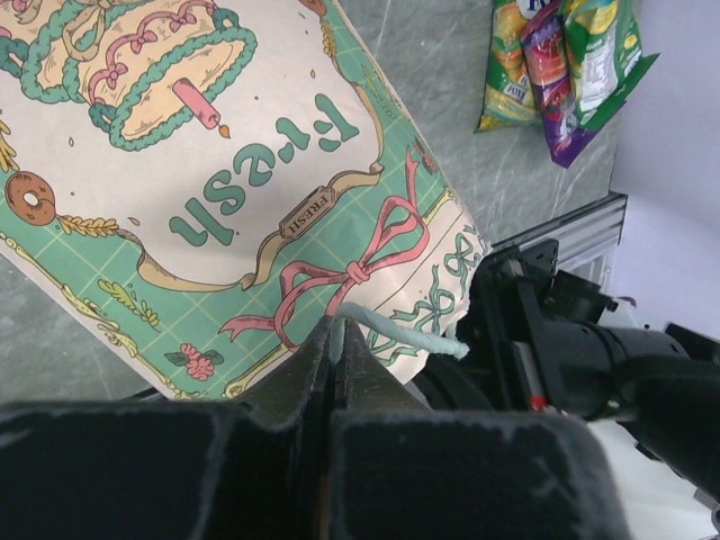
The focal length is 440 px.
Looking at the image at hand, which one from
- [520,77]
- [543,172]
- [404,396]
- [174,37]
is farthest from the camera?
[543,172]

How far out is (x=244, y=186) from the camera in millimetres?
162

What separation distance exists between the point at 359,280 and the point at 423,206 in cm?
4.1

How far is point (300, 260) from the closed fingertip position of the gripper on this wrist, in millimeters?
39

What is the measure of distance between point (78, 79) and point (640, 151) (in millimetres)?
782

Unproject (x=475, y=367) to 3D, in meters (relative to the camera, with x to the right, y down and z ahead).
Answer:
(0.063, 0.051, 0.238)

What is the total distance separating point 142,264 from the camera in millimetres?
165

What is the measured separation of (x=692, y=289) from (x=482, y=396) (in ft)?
2.239

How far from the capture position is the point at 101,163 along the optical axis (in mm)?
157

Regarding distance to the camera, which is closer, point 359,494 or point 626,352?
point 359,494

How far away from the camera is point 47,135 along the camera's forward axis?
0.153 m

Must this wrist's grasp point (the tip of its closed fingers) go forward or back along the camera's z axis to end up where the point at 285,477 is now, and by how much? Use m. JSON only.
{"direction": "back", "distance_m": 0.096}

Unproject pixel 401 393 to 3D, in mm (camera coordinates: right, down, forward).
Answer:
(8, 23, 85)

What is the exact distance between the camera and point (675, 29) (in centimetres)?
60.4

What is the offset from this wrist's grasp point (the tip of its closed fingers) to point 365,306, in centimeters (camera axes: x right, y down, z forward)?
(0.1, -0.7, 1.5)

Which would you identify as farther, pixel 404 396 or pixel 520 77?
pixel 520 77

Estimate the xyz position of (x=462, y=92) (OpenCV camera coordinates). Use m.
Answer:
(0.110, -0.192, 0.466)

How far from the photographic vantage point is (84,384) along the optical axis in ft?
1.182

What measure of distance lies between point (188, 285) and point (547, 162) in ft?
1.809

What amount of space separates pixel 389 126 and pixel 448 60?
1.042 feet

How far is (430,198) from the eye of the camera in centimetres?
18.1

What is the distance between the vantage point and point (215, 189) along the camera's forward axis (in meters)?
0.161

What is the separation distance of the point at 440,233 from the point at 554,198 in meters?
0.520

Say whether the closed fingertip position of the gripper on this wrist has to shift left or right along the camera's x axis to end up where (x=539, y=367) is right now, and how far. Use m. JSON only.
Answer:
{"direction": "right", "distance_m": 0.090}

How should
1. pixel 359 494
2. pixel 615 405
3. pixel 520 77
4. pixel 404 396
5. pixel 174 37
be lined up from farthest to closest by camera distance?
pixel 520 77
pixel 615 405
pixel 174 37
pixel 404 396
pixel 359 494

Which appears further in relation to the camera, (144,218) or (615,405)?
(615,405)

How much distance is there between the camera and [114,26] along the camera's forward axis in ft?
0.498
